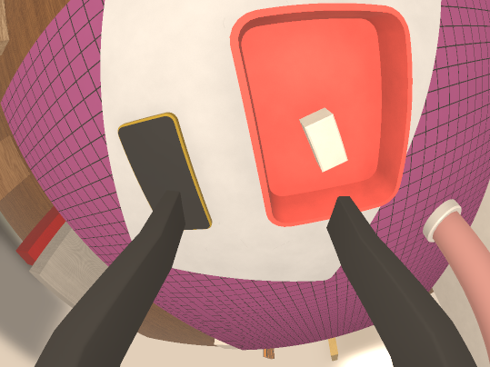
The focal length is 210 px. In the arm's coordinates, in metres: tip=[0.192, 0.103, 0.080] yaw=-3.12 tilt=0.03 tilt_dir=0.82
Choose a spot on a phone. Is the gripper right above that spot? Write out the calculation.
Phone: pixel (165, 164)
Spot straight below the gripper: (257, 158)
Error right in the image: about -0.092 m
Error up in the image: about -0.033 m
Image right, in the arm's axes = (cos(yaw), sin(yaw)) = (cos(-3.12), sin(-3.12)) = (-1.000, -0.022)
Image up, in the arm's axes = (-sin(yaw), cos(yaw)) = (0.022, -1.000)
Move = error right * image right + error up * image up = -0.092 * (-1.000, -0.022) + (-0.033) * (0.022, -1.000) = (0.091, 0.035) m
New position = tip + move = (0.192, 0.103) + (0.091, 0.035) = (0.283, 0.138) m
Distance to move = sqrt(0.091^2 + 0.035^2) = 0.097 m
Lined up (within 0.02 m)? 0.097 >= 0.02, so no
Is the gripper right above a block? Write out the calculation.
Block: pixel (324, 139)
Spot straight below the gripper: (257, 158)
Error right in the image: about 0.055 m
Error up in the image: about 0.012 m
Image right, in the arm's axes = (cos(yaw), sin(yaw)) = (cos(-3.12), sin(-3.12)) = (-1.000, -0.022)
Image up, in the arm's axes = (-sin(yaw), cos(yaw)) = (0.022, -1.000)
Move = error right * image right + error up * image up = 0.055 * (-1.000, -0.022) + 0.012 * (0.022, -1.000) = (-0.055, -0.013) m
New position = tip + move = (0.192, 0.103) + (-0.055, -0.013) = (0.137, 0.090) m
Distance to move = sqrt((-0.055)^2 + (-0.013)^2) = 0.057 m
Lined up (within 0.02 m)? 0.057 >= 0.02, so no
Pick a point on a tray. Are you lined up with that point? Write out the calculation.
Tray: pixel (332, 79)
Spot straight below the gripper: (257, 158)
Error right in the image: about 0.064 m
Error up in the image: about 0.060 m
Image right, in the arm's axes = (cos(yaw), sin(yaw)) = (cos(-3.12), sin(-3.12)) = (-1.000, -0.022)
Image up, in the arm's axes = (-sin(yaw), cos(yaw)) = (0.022, -1.000)
Move = error right * image right + error up * image up = 0.064 * (-1.000, -0.022) + 0.060 * (0.022, -1.000) = (-0.063, -0.061) m
New position = tip + move = (0.192, 0.103) + (-0.063, -0.061) = (0.129, 0.042) m
Distance to move = sqrt((-0.063)^2 + (-0.061)^2) = 0.088 m
Lined up (within 0.02 m)? 0.088 >= 0.02, so no
